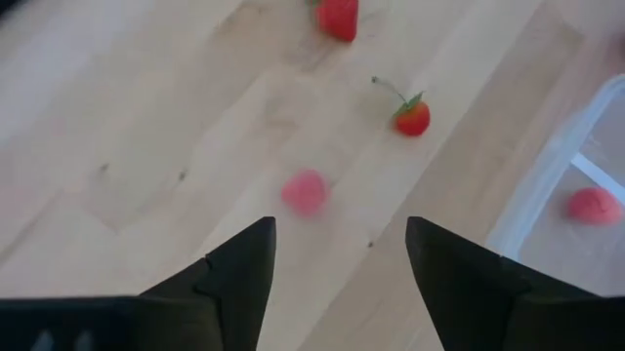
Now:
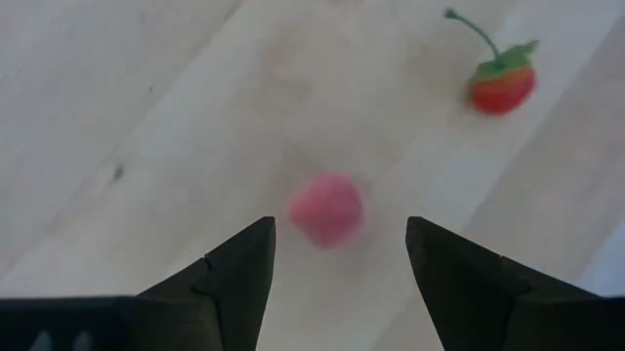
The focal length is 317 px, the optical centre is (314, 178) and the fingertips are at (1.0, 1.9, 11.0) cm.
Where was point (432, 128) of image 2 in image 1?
[370, 146]
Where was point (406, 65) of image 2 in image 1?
[351, 109]
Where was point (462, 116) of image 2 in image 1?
[389, 138]
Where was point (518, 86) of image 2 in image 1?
[417, 118]
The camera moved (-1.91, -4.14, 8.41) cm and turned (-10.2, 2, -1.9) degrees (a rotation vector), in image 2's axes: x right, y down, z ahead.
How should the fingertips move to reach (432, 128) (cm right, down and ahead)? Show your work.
In image 1: (370, 146)
Lens distortion: small
Without the rotation = (370, 146) rotated by (10.2, -2, 1.9) degrees = (362, 89)
Disparity in x = 362 − 432 = -70 px
Pixels from centre = 362 − 314 = 48 px
Depth = (focal length × move right − pixels from centre × move ahead) / disparity = (317 × (-1.91) − 48 × 8.41) / (-70) = (-605.47 − 403.68) / (-70) = -1009.15 / (-70) = 14.4 cm
Right of the camera = (x − centre x) × depth / focal length = (432 − 314) × 14.4 / 317 = 5.4 cm
Down from the camera = (y − centre y) × depth / focal length = (128 − 178) × 14.4 / 317 = -2.3 cm
From the fingertips = (right, down, depth) − fingertips = (5.4, -2.3, 14.4) − (1.0, 1.9, 11.0) = (4.4, -4.2, 3.4) cm
Between the fingers? no
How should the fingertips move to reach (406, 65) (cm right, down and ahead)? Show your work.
In image 1: (351, 109)
Lens distortion: small
Without the rotation = (351, 109) rotated by (10.2, -2, 1.9) degrees = (345, 48)
Disparity in x = 345 − 406 = -61 px
Pixels from centre = 345 − 314 = 31 px
Depth = (focal length × move right − pixels from centre × move ahead) / disparity = (317 × (-1.91) − 31 × 8.41) / (-61) = (-605.47 − 260.71) / (-61) = -866.18 / (-61) = 14.2 cm
Right of the camera = (x − centre x) × depth / focal length = (406 − 314) × 14.2 / 317 = 4.1 cm
Down from the camera = (y − centre y) × depth / focal length = (65 − 178) × 14.2 / 317 = -5.1 cm
From the fingertips = (right, down, depth) − fingertips = (4.1, -5.1, 14.2) − (1.0, 1.9, 11.0) = (3.1, -7.0, 3.2) cm
Between the fingers? no
